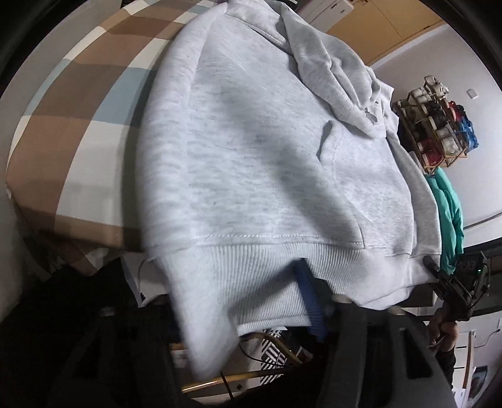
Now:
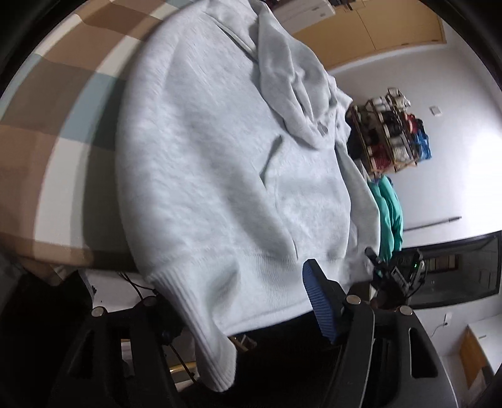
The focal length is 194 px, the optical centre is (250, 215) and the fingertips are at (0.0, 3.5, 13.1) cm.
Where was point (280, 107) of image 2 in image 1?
[324, 91]
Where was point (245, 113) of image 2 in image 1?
[290, 99]
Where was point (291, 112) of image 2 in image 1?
[336, 95]
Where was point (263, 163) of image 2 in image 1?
[317, 147]
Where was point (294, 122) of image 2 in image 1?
[341, 106]
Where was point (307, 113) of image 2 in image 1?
[352, 99]
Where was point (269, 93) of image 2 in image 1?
[310, 80]
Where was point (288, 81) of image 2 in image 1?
[325, 66]
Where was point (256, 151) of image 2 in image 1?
[307, 135]
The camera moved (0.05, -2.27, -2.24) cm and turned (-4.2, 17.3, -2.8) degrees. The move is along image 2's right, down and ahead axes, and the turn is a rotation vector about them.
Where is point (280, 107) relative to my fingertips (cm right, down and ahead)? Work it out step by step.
In image 1: (324, 91)
Lens distortion: too large to triangulate
Estimated depth ≈ 22.4 cm
Right of the camera ≈ 3.9 cm
Down from the camera ≈ -14.2 cm
Offset = (right, down, depth) - fingertips = (3.9, -14.2, 22.4) - (0.0, 3.5, 13.1) = (3.9, -17.7, 9.3) cm
Would closing now pinch that exact spot? no
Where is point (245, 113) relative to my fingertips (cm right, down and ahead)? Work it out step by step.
In image 1: (290, 99)
Lens distortion: too large to triangulate
Estimated depth ≈ 19.1 cm
Right of the camera ≈ -0.6 cm
Down from the camera ≈ -11.1 cm
Offset = (right, down, depth) - fingertips = (-0.6, -11.1, 19.1) - (0.0, 3.5, 13.1) = (-0.6, -14.6, 6.0) cm
Would closing now pinch that exact spot? no
